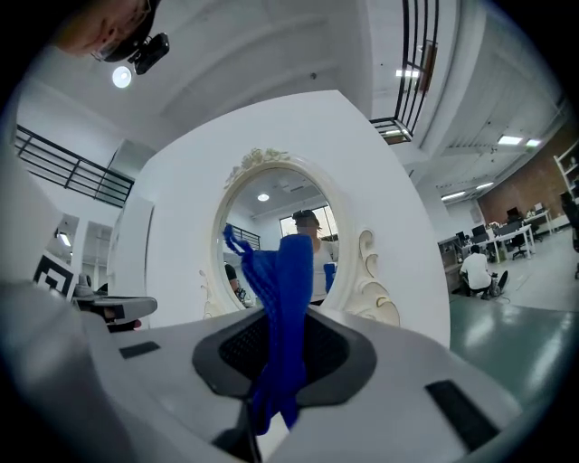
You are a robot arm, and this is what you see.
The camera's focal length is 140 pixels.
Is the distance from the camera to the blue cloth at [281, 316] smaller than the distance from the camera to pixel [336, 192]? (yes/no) yes
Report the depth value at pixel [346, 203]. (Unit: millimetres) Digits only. 354
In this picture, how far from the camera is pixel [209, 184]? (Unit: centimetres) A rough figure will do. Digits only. 60
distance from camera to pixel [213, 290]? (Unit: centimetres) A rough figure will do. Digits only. 43
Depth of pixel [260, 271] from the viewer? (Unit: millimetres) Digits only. 97
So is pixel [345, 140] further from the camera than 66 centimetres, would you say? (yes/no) no
